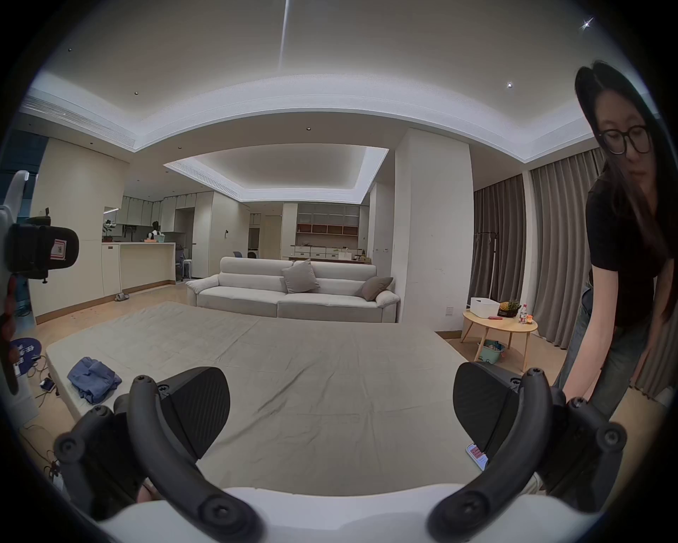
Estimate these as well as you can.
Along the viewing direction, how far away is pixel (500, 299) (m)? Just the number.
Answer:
2.73
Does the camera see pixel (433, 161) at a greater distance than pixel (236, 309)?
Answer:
no
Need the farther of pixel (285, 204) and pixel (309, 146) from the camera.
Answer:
pixel (285, 204)
